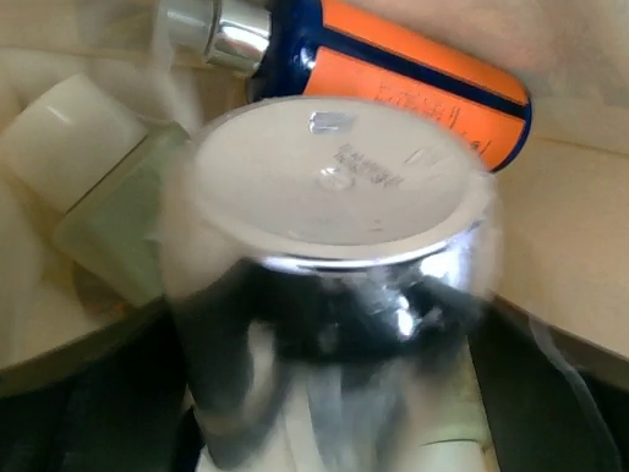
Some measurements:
Based on this photo, what's the distance between the surface at (61, 433) and the surface at (397, 154)? [centimeters] A rough figure will do. Just the number.
=> 8
The surface at (591, 237) from the surface at (499, 55), distance? [centimeters] A rough figure will do. Just the number.
=> 9
How far from the camera would you say the surface at (550, 111) is? [centimeters] A rough figure will do. Just the number.
=> 23
